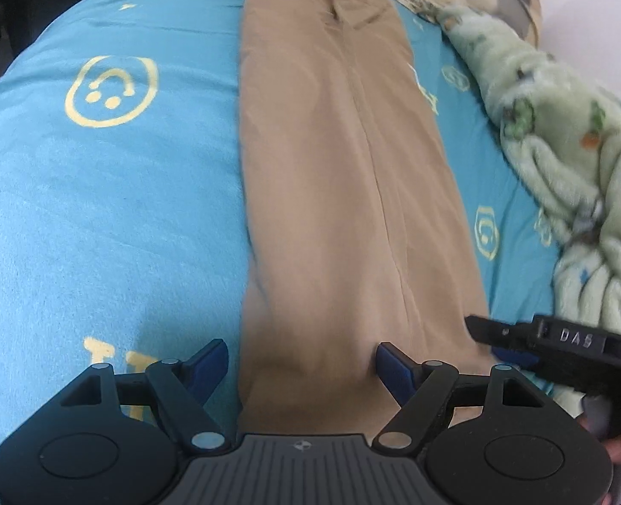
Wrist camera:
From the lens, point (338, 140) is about 0.210 meters away.
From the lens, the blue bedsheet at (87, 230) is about 0.141 meters away.
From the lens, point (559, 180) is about 0.387 meters away.
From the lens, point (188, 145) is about 0.186 meters away.
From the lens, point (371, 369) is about 0.152 meters away.
